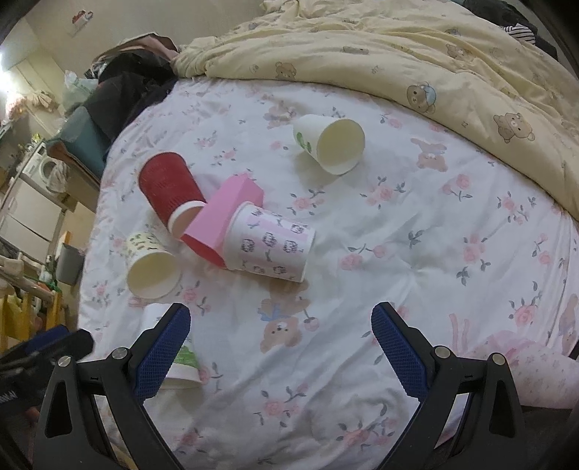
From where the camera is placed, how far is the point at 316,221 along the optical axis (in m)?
0.257

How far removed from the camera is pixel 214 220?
221mm

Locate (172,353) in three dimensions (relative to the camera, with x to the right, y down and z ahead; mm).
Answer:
(-52, 53, 84)

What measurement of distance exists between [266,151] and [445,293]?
0.307 m

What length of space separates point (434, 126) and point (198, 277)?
390 mm

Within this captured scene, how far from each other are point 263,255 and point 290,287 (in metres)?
0.051

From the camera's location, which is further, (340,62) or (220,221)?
(340,62)

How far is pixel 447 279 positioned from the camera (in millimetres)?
178

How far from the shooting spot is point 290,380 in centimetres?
17.1

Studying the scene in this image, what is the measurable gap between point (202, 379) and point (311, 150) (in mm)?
287

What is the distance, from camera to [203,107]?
474 mm

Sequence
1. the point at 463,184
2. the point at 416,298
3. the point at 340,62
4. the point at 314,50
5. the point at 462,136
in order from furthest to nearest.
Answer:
the point at 314,50 → the point at 340,62 → the point at 462,136 → the point at 463,184 → the point at 416,298

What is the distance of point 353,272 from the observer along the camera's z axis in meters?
0.211

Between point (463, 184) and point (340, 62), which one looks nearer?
point (463, 184)

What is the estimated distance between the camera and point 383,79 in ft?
0.912

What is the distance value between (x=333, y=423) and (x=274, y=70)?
1.927 feet

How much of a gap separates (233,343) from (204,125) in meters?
0.434

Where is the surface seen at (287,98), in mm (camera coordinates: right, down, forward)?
(-2, -260, 381)

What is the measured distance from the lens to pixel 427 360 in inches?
2.43

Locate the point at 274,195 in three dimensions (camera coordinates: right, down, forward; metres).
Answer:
(-0.020, -0.051, 0.290)

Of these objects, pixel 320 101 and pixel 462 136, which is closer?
pixel 462 136

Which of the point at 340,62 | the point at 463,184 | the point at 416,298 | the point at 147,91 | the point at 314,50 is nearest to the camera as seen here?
the point at 416,298

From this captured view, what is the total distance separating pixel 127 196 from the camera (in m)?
0.375
